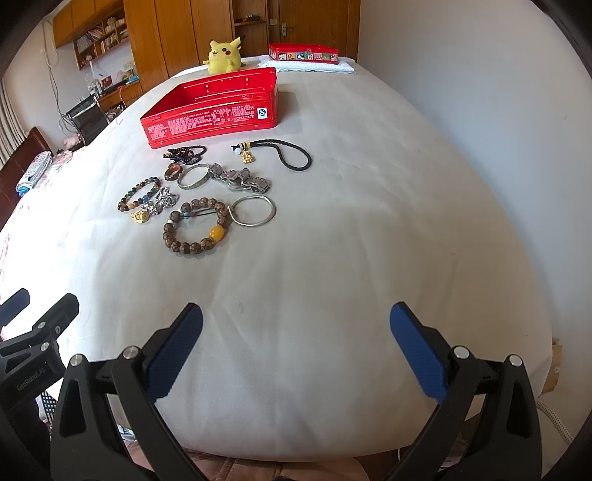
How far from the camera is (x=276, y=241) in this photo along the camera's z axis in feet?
0.690

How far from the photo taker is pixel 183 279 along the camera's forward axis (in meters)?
0.187

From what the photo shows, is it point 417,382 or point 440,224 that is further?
point 440,224

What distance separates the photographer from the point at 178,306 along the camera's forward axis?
17.1 cm

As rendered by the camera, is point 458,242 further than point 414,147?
No

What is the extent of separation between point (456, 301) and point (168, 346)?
8.76 inches

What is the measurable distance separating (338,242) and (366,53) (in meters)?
2.585

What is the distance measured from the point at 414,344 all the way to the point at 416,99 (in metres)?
1.636

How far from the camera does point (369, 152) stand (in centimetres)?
30.1

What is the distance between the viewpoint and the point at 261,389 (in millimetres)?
136

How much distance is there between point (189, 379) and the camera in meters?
0.136

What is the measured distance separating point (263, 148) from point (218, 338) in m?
0.257

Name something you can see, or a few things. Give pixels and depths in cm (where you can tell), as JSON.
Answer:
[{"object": "black braided cord", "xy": [292, 157]}, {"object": "brown bead bracelet", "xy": [196, 226]}, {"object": "yellow plush toy", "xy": [224, 56], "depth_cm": 56.9}, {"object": "bed", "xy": [352, 222], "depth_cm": 22.3}, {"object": "thin silver bangle", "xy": [254, 211]}, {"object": "dark bead strand", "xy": [185, 152]}]

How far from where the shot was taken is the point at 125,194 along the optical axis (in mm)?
255

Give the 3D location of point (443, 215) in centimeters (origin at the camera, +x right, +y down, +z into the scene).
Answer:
(17.7, -3.3, 23.1)

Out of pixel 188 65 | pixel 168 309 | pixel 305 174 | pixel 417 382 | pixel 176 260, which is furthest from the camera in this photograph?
pixel 188 65

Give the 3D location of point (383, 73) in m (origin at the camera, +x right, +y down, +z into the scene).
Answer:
(0.765, -1.505, 1.490)

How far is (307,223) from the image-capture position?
223 millimetres
